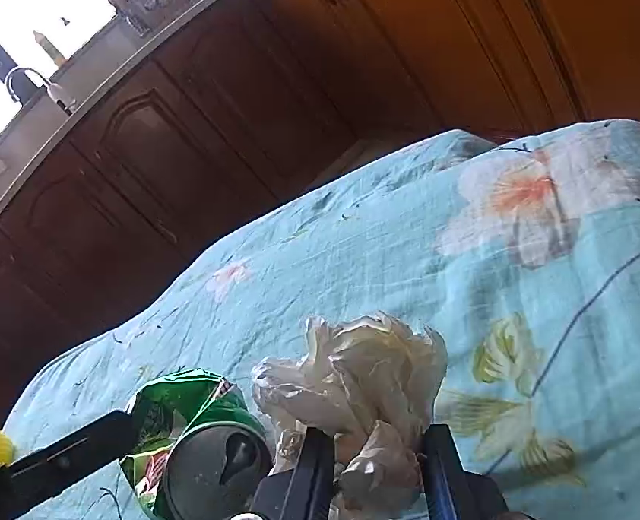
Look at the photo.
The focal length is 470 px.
### Where along the depth axis is pixel (266, 23), counting from the camera?
The camera is 126.0 cm from pixel (266, 23).

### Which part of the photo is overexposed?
The window area at the top left

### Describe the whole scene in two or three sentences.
A black gripper reaches toward a crumpled whitish wad on a light blue cloth with a floral print. A crushed green can lies beside the wad. Behind the cloth are brown wooden cabinets, with a counter and a bright window at the upper left.

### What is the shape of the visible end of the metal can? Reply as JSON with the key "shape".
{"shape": "round"}

### distance from camera to the crumpled white paper wad at pixel (363, 393)?
Maybe 10.9 cm.

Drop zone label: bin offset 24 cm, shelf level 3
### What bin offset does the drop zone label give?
The label gives a bin offset of 24 cm.

